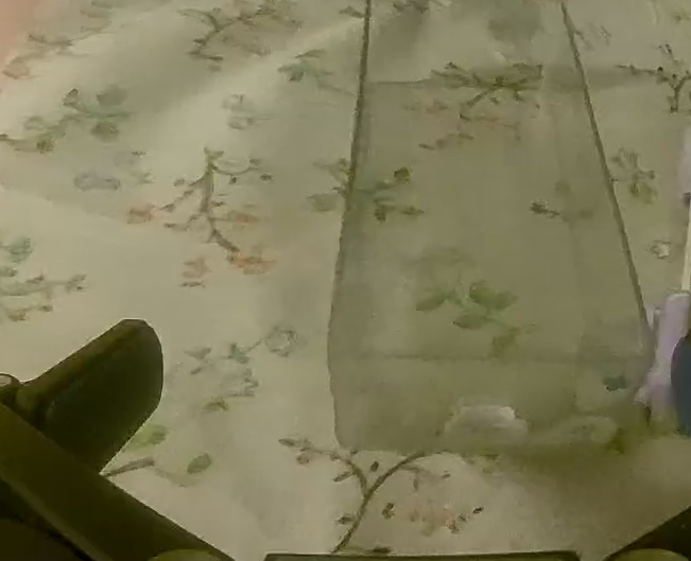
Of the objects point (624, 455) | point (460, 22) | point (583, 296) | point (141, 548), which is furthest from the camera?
point (460, 22)

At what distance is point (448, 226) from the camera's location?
252mm

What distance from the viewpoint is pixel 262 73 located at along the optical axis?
0.994 ft

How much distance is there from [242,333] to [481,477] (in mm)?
78

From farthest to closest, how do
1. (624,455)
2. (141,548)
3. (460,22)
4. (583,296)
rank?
(460,22), (583,296), (624,455), (141,548)

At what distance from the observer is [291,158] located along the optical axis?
272 millimetres

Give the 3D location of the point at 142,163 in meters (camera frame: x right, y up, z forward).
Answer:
(-0.072, 0.040, 0.272)

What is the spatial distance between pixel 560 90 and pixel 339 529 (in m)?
0.196

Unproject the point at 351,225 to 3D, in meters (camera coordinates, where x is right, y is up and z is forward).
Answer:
(0.002, 0.018, 0.253)

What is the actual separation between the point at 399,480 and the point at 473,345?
47 millimetres

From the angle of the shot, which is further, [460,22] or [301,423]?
[460,22]

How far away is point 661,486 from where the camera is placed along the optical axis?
189mm

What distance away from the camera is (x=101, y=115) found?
0.289 meters

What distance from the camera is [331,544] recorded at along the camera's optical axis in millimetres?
185

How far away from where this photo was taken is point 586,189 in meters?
0.262

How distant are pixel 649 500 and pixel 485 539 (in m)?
0.043

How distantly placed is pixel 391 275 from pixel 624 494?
3.74 inches

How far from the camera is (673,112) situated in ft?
0.953

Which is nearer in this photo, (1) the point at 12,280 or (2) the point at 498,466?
(2) the point at 498,466

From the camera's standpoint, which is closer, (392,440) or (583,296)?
(392,440)

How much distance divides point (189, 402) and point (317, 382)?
0.035 m

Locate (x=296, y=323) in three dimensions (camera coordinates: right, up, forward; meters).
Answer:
(-0.014, -0.013, 0.227)

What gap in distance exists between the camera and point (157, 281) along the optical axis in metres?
0.238
